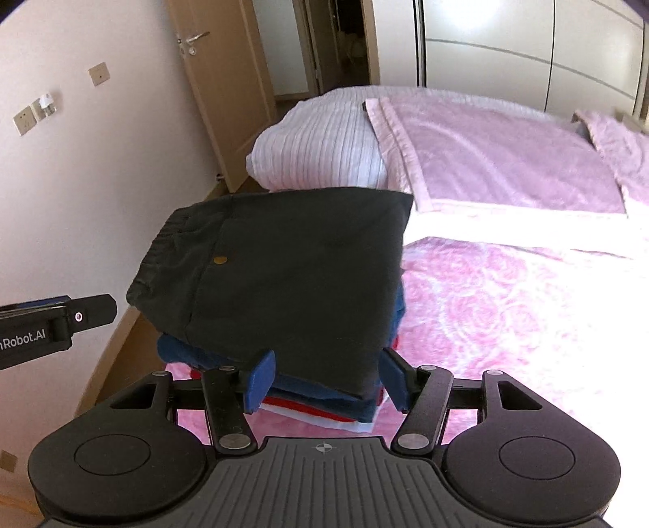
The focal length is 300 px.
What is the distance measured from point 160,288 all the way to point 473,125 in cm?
66.7

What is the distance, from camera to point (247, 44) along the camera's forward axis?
1418mm

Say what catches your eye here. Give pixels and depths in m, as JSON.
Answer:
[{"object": "bed", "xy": [507, 325], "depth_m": 0.450}]

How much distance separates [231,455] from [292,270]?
230 mm

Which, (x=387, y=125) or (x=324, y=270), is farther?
(x=387, y=125)

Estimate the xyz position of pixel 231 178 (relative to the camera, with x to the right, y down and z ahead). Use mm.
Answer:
(-560, -611, 1673)

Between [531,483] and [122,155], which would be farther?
[122,155]

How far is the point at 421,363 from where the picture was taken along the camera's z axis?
43.3cm

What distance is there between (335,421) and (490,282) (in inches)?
14.66

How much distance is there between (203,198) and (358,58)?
2.947 meters

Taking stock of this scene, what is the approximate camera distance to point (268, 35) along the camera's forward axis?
2186 mm

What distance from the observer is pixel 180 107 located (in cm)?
123.5

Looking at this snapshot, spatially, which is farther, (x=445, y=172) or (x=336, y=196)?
(x=445, y=172)

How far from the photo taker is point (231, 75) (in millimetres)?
1397

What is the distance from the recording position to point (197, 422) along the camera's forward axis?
37.9cm

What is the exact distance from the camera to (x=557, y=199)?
469 millimetres

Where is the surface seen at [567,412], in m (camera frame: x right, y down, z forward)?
(0.379, 0.204, 0.330)

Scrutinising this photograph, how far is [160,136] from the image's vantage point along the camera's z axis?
1.184 m
